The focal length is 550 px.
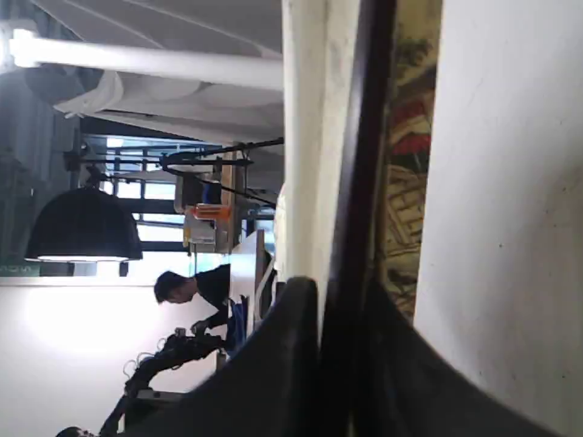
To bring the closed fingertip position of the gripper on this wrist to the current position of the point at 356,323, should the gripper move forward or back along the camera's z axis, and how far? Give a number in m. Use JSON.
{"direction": "back", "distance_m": 0.026}

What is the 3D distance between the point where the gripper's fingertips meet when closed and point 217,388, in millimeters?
51

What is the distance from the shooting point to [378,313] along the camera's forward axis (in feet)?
0.321

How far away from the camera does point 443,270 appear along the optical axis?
1.237 feet

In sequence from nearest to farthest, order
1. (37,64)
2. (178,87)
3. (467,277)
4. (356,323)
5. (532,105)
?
(356,323) → (532,105) → (467,277) → (37,64) → (178,87)

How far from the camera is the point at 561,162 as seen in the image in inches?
9.75

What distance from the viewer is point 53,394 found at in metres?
3.916

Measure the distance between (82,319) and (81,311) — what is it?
71mm

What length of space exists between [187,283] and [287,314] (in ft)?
12.482

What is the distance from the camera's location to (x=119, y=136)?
225.32 inches

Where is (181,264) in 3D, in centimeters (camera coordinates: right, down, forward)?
(-87.5, 36.4, 455.9)

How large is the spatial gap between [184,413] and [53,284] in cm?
463.0

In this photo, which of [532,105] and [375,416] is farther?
[532,105]

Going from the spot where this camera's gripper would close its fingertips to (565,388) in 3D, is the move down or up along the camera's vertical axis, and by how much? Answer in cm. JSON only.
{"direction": "down", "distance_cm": 5.4}

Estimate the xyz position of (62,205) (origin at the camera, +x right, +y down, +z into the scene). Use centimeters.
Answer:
(-147.0, -9.0, 371.2)

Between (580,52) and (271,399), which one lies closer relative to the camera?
(271,399)

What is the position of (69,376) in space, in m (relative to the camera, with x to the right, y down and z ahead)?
(-1.491, 1.063, 3.966)

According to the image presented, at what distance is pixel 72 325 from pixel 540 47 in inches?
169.96

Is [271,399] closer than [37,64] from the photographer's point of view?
Yes

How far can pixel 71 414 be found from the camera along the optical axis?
385.0 centimetres

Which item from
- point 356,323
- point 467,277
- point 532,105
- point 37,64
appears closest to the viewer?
point 356,323

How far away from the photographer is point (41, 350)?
13.338ft

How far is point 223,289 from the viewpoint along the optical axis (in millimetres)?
3714

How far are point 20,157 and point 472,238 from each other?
6.041 metres

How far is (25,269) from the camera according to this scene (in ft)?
16.497

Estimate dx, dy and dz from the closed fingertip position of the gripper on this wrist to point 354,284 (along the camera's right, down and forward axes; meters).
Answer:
(0.001, -0.011, -0.027)

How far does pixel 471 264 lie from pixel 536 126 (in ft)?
0.335
